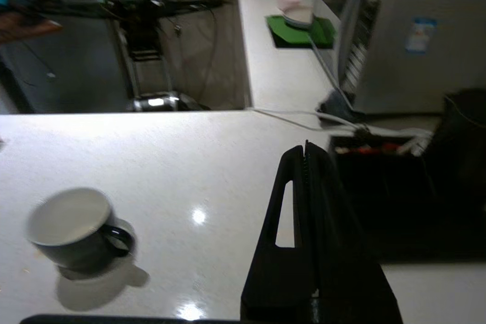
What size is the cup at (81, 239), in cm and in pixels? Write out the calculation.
Physical size ≈ 11.1 cm
Endpoints: (52, 196), (99, 266)
Size in pixels = sqrt((99 - 52)^2 + (266 - 196)^2) = 84 px
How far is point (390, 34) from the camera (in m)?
0.57
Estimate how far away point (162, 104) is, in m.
1.48
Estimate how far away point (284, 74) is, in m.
0.90
